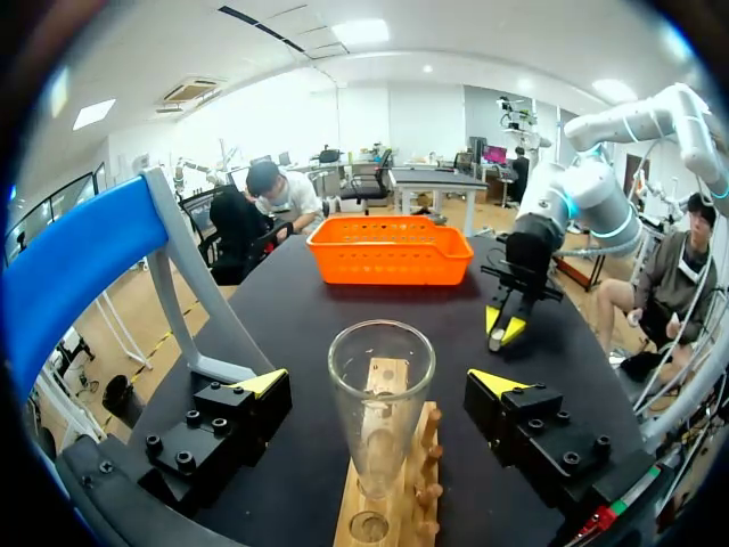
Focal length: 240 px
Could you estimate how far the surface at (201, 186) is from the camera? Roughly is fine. Looks like 248 cm.
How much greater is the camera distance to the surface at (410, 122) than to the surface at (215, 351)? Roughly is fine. Around 382 cm deeper.
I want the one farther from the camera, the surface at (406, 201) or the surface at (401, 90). The surface at (401, 90) lies farther out.
